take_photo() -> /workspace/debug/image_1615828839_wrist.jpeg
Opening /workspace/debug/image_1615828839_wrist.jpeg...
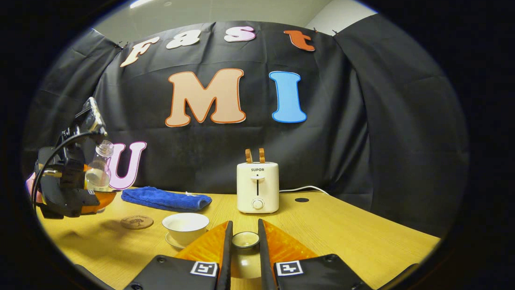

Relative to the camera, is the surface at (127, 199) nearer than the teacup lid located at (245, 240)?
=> No
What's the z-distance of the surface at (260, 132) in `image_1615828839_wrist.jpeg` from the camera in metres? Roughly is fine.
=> About 0.74 metres
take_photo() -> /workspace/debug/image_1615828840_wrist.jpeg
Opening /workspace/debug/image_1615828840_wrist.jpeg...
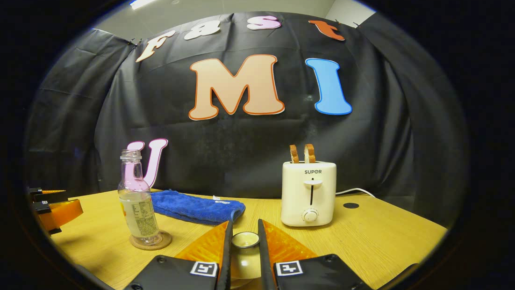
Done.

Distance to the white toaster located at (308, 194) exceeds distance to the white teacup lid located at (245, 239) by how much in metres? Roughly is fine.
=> About 0.20 metres
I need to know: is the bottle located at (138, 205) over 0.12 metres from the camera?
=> Yes
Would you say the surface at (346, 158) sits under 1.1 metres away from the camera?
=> Yes
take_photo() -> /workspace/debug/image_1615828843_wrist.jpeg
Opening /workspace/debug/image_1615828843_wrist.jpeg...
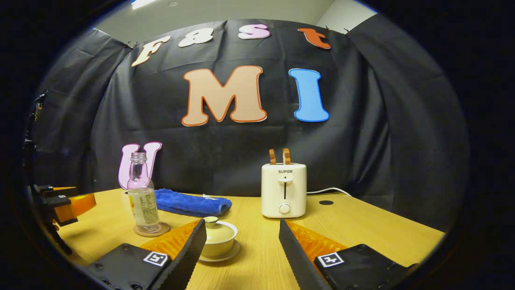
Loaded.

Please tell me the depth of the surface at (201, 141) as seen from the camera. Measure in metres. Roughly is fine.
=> About 0.69 metres
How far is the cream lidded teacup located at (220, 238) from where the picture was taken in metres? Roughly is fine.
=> About 0.18 metres
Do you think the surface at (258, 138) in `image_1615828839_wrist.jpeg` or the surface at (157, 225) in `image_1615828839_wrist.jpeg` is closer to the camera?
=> The surface at (157, 225) in `image_1615828839_wrist.jpeg`
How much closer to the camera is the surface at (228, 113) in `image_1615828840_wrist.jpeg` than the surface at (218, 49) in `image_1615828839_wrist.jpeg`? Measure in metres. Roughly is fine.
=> 0.10 metres
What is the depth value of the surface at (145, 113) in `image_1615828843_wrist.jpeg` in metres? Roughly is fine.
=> About 0.70 metres
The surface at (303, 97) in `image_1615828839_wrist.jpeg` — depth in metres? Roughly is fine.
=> About 0.75 metres
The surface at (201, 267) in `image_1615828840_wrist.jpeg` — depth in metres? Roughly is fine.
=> About 0.05 metres
